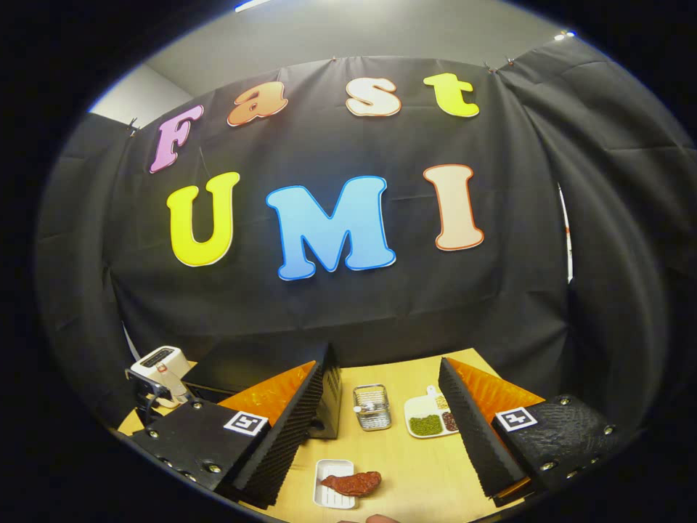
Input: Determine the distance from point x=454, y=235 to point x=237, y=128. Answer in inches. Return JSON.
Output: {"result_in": 32.7}
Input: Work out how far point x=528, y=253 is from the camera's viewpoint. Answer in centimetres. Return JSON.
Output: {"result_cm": 57.6}
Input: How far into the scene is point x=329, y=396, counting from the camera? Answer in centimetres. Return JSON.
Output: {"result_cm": 41.8}
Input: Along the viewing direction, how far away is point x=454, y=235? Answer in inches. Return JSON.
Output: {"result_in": 24.5}
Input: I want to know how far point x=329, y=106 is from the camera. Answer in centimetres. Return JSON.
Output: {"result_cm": 60.4}
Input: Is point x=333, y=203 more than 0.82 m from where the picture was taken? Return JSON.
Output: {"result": false}
